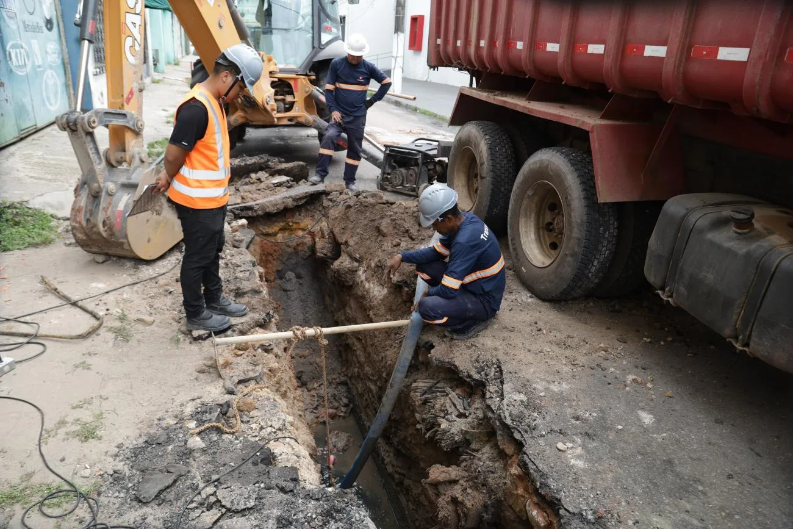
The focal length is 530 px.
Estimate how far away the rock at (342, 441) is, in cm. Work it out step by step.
Edges: (331, 441), (353, 441)
Physical size ~ 21.6 cm
Size in pixels = 353 - 331 = 22 px
Distance = focal length * physical size / size in pixels = 530 * 21.6 / 22 = 520.4 cm
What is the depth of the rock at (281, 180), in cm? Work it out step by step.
Edges: (268, 181), (293, 181)
Physical size ~ 33.5 cm
Size in pixels = 293 - 268 = 25 px
Distance = focal length * physical size / size in pixels = 530 * 33.5 / 25 = 710.2 cm
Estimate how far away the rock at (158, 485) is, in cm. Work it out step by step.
Edges: (139, 501), (173, 473)
Physical size ~ 22.1 cm
Size in pixels = sqrt((173 - 139)**2 + (501 - 473)**2) = 44 px
Distance = focal length * physical size / size in pixels = 530 * 22.1 / 44 = 266.2 cm
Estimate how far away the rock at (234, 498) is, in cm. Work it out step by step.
Edges: (216, 494), (256, 494)
Physical size ~ 19.9 cm
Size in pixels = 256 - 216 = 40 px
Distance = focal length * physical size / size in pixels = 530 * 19.9 / 40 = 263.7 cm
